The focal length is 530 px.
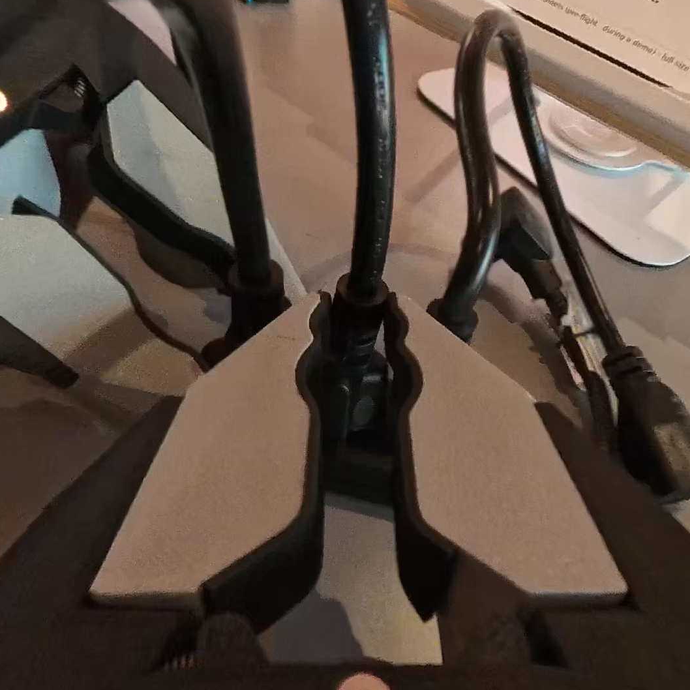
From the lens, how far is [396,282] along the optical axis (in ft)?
0.85

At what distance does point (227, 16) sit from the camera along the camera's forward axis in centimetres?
7.9

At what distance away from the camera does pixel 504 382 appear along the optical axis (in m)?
0.10

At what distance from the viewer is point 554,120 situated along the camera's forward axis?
366mm

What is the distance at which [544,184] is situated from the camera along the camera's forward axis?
0.715 ft

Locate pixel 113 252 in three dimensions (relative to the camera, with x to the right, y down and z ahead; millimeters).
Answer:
(-104, -42, 243)

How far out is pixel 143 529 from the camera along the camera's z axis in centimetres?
7.2

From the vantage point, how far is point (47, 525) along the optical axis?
73 millimetres

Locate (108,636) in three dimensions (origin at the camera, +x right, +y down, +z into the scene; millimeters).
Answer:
(-26, 33, 60)

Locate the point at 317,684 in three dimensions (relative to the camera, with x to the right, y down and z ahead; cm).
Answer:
(-0.2, 3.3, 5.1)

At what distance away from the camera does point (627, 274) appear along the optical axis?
291 mm

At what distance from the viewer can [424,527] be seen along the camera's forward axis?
0.235ft
